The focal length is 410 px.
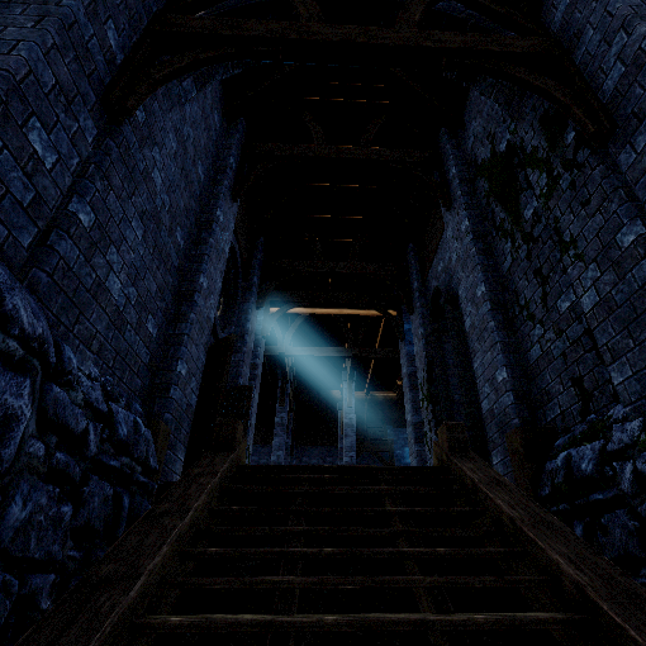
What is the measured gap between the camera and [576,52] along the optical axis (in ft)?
12.7

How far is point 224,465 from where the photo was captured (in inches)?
183

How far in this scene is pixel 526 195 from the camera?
18.0 feet

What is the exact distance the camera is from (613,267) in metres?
3.40

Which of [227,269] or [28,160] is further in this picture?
[227,269]

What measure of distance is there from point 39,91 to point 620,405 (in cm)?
510

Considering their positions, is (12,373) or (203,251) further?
(203,251)

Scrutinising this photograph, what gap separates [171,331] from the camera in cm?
589

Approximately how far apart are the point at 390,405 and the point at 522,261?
2130 cm

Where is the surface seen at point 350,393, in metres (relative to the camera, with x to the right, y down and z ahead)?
(1.27, 3.16, 18.66)

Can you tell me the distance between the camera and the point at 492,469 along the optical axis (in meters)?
4.59

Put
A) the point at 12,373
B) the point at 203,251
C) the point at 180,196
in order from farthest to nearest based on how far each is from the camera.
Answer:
1. the point at 203,251
2. the point at 180,196
3. the point at 12,373

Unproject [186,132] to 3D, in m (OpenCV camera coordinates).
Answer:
(-2.08, -2.93, 6.16)

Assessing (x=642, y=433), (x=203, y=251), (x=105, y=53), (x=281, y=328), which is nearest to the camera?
(x=642, y=433)

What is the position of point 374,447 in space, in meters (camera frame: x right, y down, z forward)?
(3.16, 7.51, 25.01)

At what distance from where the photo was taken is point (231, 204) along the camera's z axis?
26.2 feet

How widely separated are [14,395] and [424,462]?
10.1m

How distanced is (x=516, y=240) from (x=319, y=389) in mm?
20197

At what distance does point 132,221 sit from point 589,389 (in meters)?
4.97

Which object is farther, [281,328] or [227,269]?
[281,328]

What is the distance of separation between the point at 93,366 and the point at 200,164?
4403 millimetres

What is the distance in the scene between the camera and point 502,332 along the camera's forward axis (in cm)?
593

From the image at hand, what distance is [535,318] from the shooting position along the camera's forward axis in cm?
528
